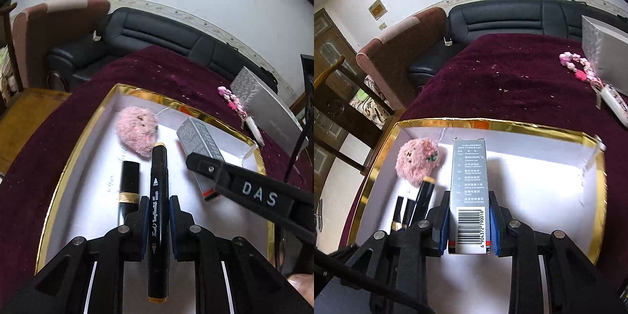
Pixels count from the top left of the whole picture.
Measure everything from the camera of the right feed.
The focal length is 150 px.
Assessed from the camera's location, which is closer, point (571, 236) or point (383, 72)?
point (571, 236)

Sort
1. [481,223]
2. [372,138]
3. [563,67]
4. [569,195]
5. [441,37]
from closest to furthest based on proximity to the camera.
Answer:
[481,223] → [569,195] → [563,67] → [372,138] → [441,37]

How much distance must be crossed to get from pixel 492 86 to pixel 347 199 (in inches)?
78.00

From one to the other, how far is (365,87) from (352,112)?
6.45 inches

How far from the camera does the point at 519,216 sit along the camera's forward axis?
124 mm

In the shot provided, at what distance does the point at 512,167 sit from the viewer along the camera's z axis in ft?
0.482

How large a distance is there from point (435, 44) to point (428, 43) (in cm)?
7.4

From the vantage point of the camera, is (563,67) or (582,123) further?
(563,67)

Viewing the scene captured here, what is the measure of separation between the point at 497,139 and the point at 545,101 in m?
0.100

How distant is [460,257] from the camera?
119mm

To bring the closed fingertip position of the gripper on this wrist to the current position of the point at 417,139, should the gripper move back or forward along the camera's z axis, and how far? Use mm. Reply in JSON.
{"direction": "forward", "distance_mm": 36}

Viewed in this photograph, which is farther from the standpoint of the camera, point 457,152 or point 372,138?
point 372,138

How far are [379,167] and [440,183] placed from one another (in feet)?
0.266

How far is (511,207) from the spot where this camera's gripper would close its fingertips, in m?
0.041

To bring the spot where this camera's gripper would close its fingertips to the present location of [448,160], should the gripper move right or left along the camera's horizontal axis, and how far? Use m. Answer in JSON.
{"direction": "left", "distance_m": 0.025}

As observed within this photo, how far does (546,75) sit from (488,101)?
0.117m

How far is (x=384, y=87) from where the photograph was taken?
92.6 cm

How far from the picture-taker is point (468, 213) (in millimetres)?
96

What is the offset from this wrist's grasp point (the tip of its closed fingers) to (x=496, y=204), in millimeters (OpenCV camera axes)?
(19, -6, -30)

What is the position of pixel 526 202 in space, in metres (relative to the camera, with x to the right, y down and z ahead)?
(0.052, 0.042, 0.127)

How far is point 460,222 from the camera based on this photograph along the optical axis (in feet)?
0.304

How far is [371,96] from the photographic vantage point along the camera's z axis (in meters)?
0.634

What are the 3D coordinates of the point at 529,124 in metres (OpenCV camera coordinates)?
(0.051, -0.029, 0.123)

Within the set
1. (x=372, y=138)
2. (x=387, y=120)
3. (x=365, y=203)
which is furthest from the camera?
(x=387, y=120)

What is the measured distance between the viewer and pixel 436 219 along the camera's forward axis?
84 millimetres

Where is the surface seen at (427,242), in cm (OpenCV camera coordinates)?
(-2.4, 4.6, 6.9)

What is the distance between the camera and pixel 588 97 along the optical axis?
15.6 centimetres
